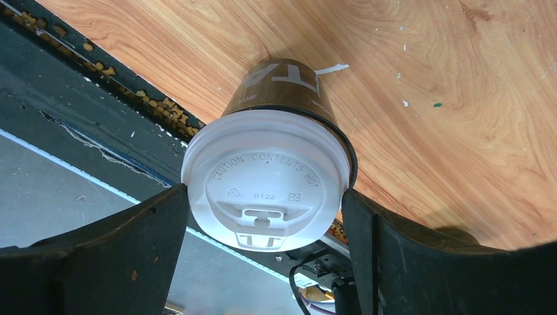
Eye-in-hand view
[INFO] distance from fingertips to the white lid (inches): 1.2
